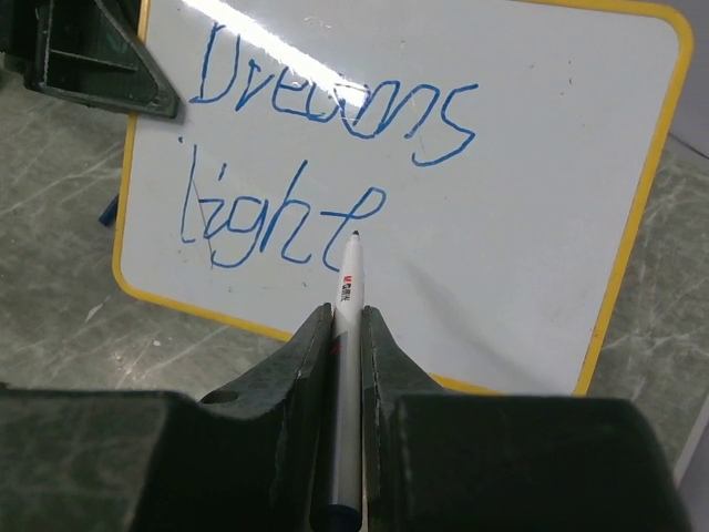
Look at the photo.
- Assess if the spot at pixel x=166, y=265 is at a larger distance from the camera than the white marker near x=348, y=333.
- Yes.
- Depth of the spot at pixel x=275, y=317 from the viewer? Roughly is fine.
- It's about 27cm away.
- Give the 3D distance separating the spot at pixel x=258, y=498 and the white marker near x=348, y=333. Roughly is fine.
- Roughly 7cm in a straight line.
